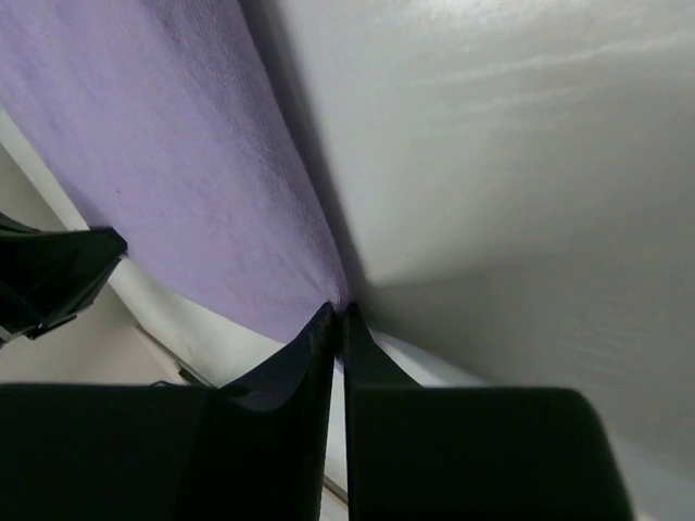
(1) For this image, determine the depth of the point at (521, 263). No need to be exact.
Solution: 85 millimetres
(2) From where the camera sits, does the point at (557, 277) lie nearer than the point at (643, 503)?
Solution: yes
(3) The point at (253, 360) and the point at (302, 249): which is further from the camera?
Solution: the point at (253, 360)
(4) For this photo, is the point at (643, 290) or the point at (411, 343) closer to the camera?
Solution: the point at (643, 290)
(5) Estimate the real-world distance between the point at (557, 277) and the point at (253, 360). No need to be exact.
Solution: 247 millimetres
